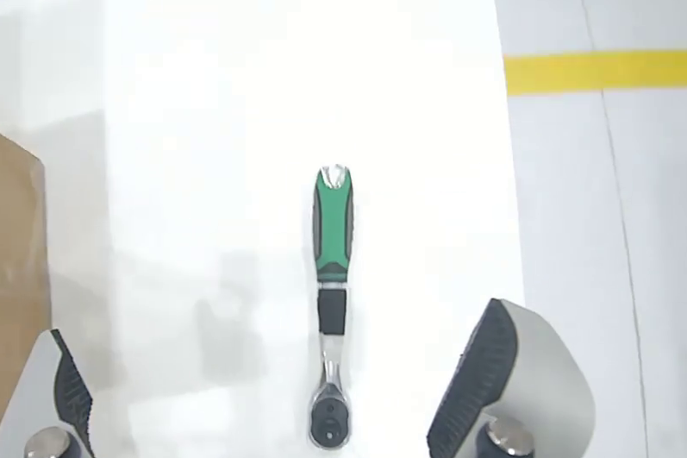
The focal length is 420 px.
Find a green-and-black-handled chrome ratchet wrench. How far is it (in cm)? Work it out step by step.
Location: (333, 197)
Endpoints: (329, 448), (333, 166)
Apparent span = √((333 - 329)² + (448 - 166)²) = 282 px
Actual span ≈ 19.8 cm
Distance = focal length · actual span / apparent span = 420 · 19.8 / 282 = 29.5 cm
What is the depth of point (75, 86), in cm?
34.7
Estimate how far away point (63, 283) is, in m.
0.334
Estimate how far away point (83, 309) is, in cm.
33.1
